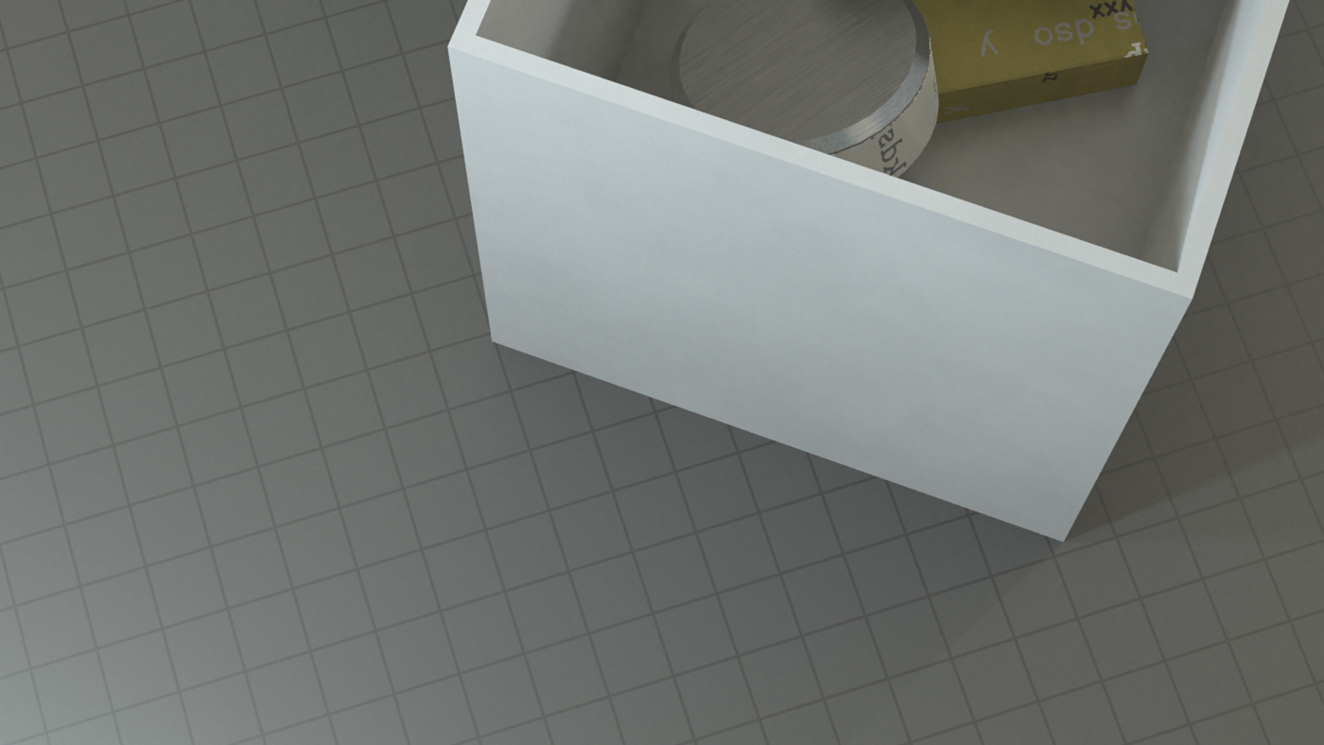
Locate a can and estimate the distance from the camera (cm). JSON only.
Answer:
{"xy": [815, 75], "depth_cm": 86.6}

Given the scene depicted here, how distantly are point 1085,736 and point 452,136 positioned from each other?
0.962 feet

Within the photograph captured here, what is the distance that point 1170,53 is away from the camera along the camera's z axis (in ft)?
3.092

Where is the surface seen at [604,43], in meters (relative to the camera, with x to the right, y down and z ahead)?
(-0.019, -0.108, 0.891)

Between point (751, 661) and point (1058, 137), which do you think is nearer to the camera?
point (751, 661)

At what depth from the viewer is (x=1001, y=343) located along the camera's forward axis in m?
0.750

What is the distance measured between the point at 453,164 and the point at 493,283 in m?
0.088

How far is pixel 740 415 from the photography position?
0.886m

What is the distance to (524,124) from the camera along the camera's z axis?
2.393 ft

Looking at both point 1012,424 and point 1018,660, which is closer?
point 1012,424

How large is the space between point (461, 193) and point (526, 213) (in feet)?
0.462

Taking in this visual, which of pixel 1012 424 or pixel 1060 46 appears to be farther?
pixel 1060 46

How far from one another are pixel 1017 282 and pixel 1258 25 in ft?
0.300

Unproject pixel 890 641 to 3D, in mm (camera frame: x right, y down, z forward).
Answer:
(73, 87, 875)

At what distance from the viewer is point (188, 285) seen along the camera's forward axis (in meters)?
0.914

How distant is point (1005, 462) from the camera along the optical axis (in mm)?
837

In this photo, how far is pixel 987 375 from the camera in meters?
0.776

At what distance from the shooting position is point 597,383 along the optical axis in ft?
2.964
